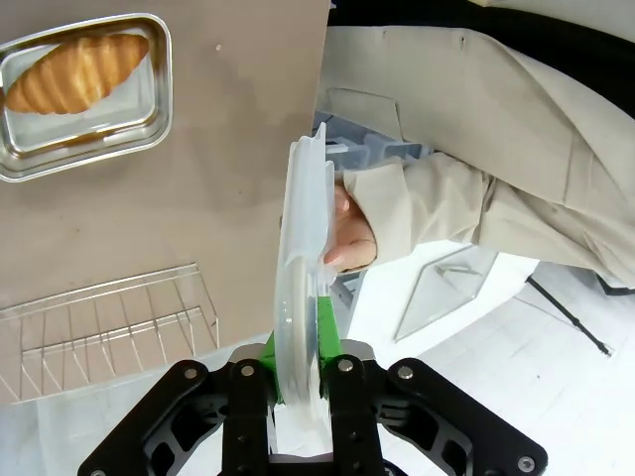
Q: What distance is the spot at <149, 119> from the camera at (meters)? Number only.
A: 0.331
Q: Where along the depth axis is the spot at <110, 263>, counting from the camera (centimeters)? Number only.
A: 40.4
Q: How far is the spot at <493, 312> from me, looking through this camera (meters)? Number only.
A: 2.099
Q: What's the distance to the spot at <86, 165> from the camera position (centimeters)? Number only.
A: 32.3
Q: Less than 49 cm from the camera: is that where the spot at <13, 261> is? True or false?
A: true
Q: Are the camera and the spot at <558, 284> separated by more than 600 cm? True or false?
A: false
